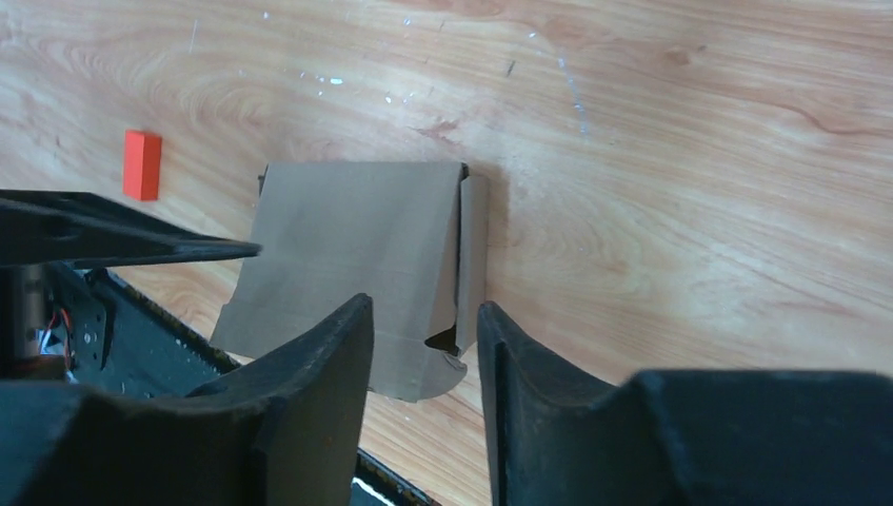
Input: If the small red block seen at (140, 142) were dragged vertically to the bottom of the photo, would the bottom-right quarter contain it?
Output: no
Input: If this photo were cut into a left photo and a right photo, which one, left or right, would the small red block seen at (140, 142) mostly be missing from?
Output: right
